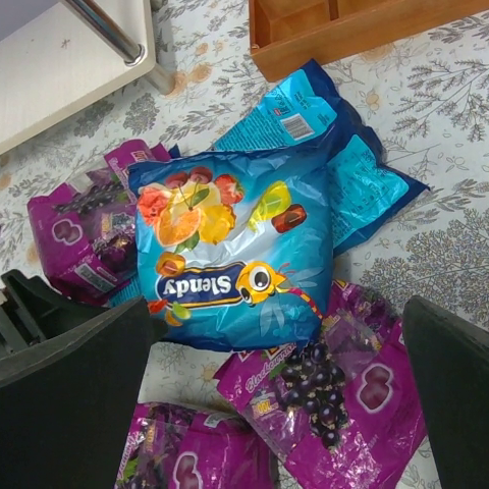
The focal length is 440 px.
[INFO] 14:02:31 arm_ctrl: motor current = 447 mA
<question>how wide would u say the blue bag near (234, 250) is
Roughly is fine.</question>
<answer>Roughly 16 cm.</answer>
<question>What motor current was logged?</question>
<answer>447 mA</answer>
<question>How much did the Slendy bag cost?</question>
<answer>The photo doesn't show what the bag cost, so I can't tell.</answer>
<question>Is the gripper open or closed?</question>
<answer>It's open</answer>
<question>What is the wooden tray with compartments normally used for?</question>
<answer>Holding and sorting small items</answer>
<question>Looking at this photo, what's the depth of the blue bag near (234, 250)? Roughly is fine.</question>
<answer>Roughly 35 cm.</answer>
